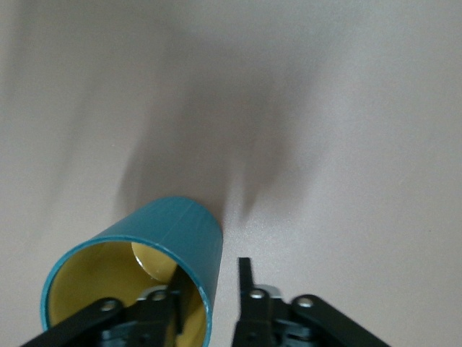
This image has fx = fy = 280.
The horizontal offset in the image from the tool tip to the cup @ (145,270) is 5 centimeters left.
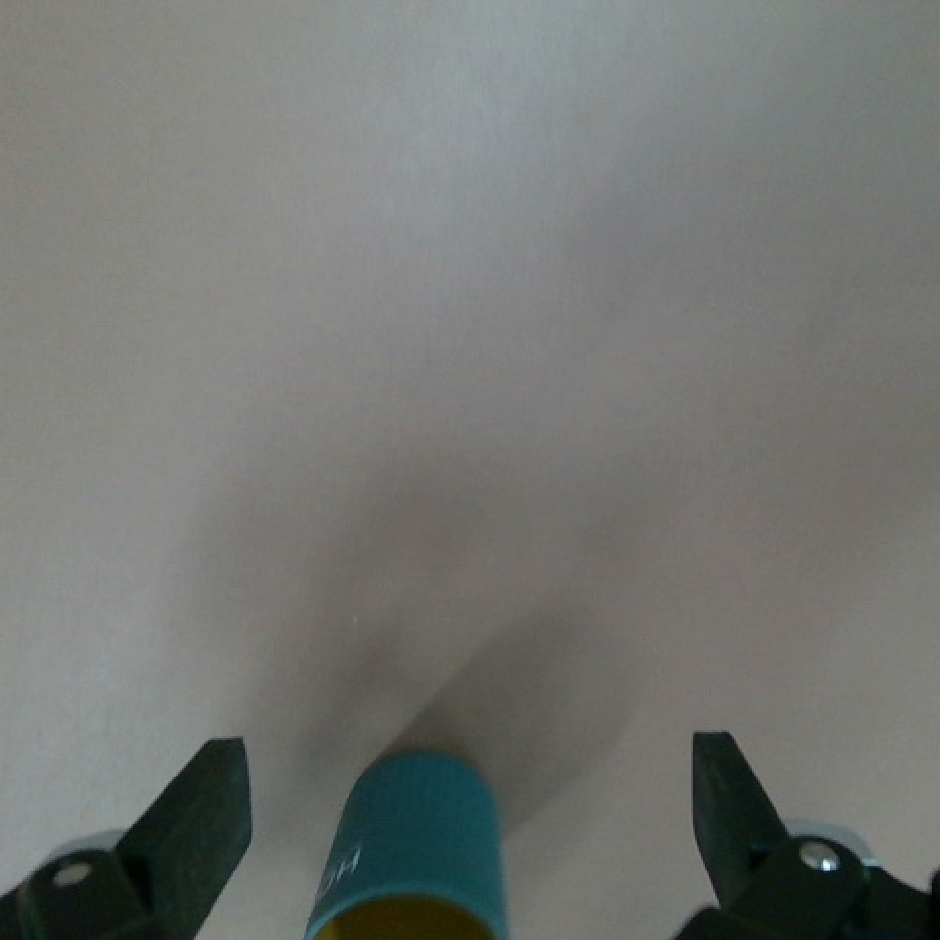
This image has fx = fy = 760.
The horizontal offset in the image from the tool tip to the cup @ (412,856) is 3 centimeters left.
